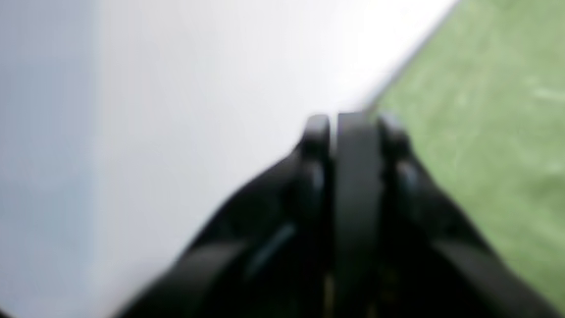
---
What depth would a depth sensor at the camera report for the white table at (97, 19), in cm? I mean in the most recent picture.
Around 21.4 cm.
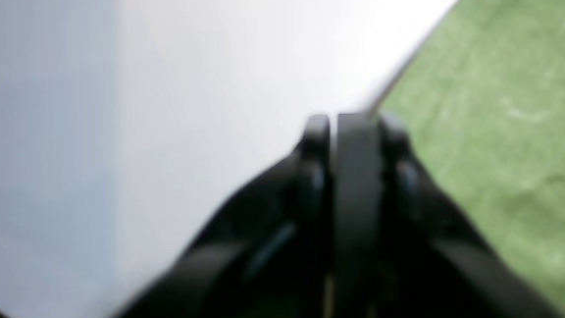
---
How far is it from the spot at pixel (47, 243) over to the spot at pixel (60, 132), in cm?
Around 4.2 cm.
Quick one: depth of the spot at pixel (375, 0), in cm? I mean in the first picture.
Around 22.4 cm.
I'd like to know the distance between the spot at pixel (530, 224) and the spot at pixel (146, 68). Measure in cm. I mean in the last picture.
Around 16.5 cm.
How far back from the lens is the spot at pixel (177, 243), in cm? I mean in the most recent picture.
Around 20.5 cm.
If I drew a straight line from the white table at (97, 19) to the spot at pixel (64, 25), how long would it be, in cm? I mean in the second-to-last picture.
Around 1.2 cm.
